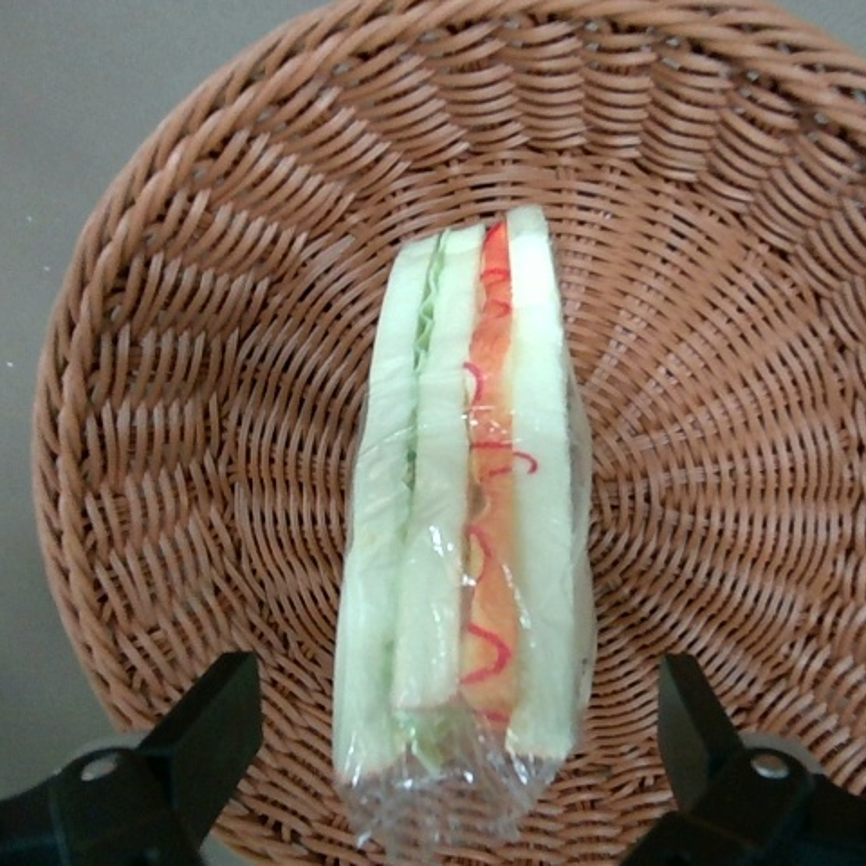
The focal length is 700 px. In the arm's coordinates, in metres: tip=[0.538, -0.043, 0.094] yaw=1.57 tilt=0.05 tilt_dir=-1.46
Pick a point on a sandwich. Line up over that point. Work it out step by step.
Sandwich: pixel (471, 543)
Spot straight below the gripper: (465, 666)
Offset right in the image ≈ 0.004 m
Offset up in the image ≈ 0.036 m
Image right, in the arm's axes = (cos(yaw), sin(yaw)) = (cos(1.57), sin(1.57)) = (0.001, 1.000)
Image up, in the arm's axes = (-sin(yaw), cos(yaw)) = (-1.000, 0.001)
Move = offset right * image right + offset up * image up = 0.004 * (0.001, 1.000) + 0.036 * (-1.000, 0.001) = (-0.036, 0.004) m
Goal = tip + move = (0.538, -0.043) + (-0.036, 0.004) = (0.502, -0.039) m
Distance to move = sqrt((-0.036)^2 + 0.004^2) = 0.036 m
Lined up already (within 0.02 m)? 0.036 >= 0.02, so no
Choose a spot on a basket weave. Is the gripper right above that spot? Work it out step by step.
Basket weave: pixel (801, 415)
Spot straight below the gripper: (465, 666)
Offset right in the image ≈ 0.102 m
Offset up in the image ≈ 0.048 m
Image right, in the arm's axes = (cos(yaw), sin(yaw)) = (cos(1.57), sin(1.57)) = (0.001, 1.000)
Image up, in the arm's axes = (-sin(yaw), cos(yaw)) = (-1.000, 0.001)
Move = offset right * image right + offset up * image up = 0.102 * (0.001, 1.000) + 0.048 * (-1.000, 0.001) = (-0.048, 0.102) m
Goal = tip + move = (0.538, -0.043) + (-0.048, 0.102) = (0.490, 0.059) m
Distance to move = sqrt((-0.048)^2 + 0.102^2) = 0.113 m
Lined up (within 0.02 m)? 0.113 >= 0.02, so no
